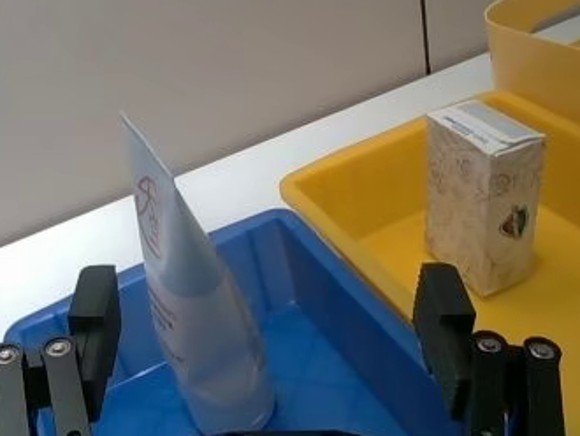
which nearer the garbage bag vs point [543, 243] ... no garbage bag in this image
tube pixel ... [194, 310]
